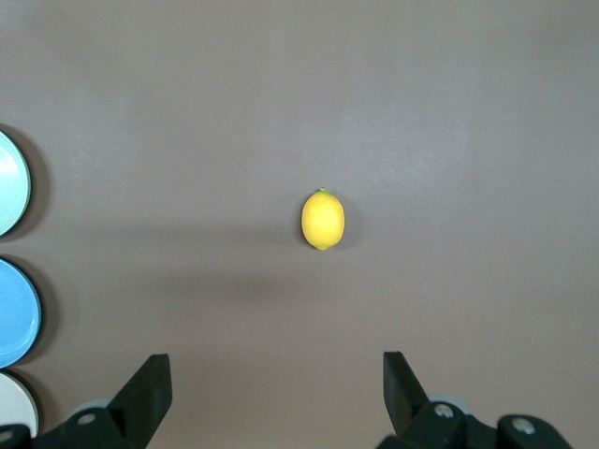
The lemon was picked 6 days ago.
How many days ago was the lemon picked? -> 6 days ago
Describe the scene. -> A yellow lemon sits alone near the middle of a plain grey surface. Three round items, coloured turquoise, blue and white, are partly visible along the left edge. Two black gripper fingers reach in from the bottom.
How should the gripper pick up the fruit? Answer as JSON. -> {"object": "lemon", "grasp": "close the fingers on opposite sides of its middle", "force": "gentle", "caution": "it may roll if bumped"}
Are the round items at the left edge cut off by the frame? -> Yes, all three are.
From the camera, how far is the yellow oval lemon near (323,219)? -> 51.6cm.
